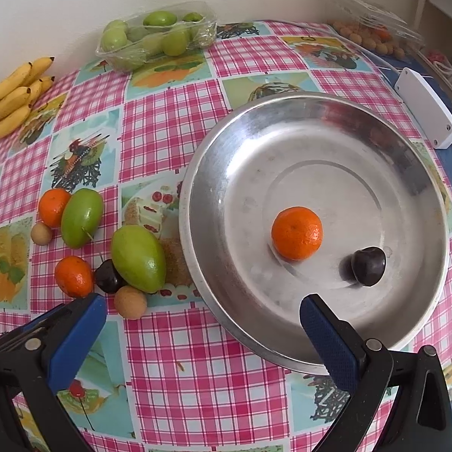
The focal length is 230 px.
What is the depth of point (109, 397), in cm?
15.1
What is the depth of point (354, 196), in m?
0.173
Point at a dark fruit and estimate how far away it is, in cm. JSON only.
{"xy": [368, 262], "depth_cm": 13.3}
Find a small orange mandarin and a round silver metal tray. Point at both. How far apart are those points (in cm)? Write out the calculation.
Small orange mandarin: pixel (296, 231), depth ~ 14.3 cm
Round silver metal tray: pixel (315, 151), depth ~ 19.2 cm
Difference across the image ~ 8.6 cm
Depth difference = 19.2 - 14.3 = 4.9 cm
Straight-line distance = sqrt(difference across the image**2 + depth difference**2) = sqrt(8.6**2 + 4.9**2) = 9.9 cm
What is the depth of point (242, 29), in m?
0.292
